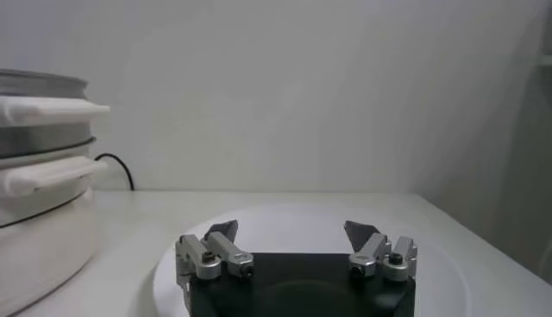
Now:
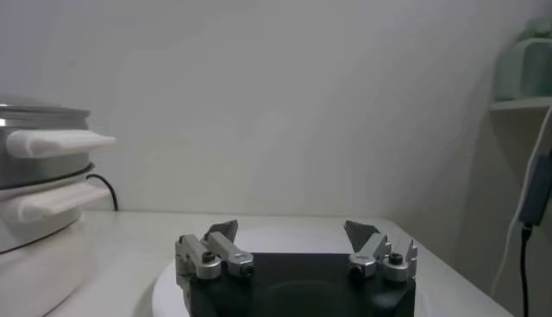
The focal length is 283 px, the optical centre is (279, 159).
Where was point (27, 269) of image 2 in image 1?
[25, 245]
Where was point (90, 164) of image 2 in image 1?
[92, 138]
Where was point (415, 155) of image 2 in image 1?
[446, 122]
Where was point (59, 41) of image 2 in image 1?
[64, 18]
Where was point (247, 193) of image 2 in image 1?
[263, 169]
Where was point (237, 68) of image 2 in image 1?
[247, 35]
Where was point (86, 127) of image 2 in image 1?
[83, 97]
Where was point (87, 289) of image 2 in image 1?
[96, 266]
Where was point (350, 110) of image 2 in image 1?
[372, 75]
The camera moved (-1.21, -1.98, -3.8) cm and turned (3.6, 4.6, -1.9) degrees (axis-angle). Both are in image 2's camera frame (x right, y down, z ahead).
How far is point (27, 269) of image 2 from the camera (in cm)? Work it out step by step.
Same point in image 1: (25, 245)
Lens distortion: small
Corrected for the turn = (25, 245) rotated by (-3.6, -4.6, 1.9) degrees = (-29, 263)
Shift in x = -29 - 27 = -56 px
Pixels from centre = -29 - 279 = -308 px
Depth = (focal length · move right - pixels from centre · move ahead) / shift = (283 · (-1.21) - (-308) · (-3.8)) / (-56) = (-342.43 - 1170.4) / (-56) = -1512.83 / (-56) = 27.0 cm
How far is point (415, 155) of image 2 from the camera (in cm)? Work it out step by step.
Same point in image 1: (446, 122)
Lens distortion: small
Corrected for the turn = (446, 122) rotated by (-3.6, -4.6, 1.9) degrees = (417, 146)
Shift in y = 146 - 155 = -9 px, too small to triangulate
Estimated depth ≈ 66.1 cm
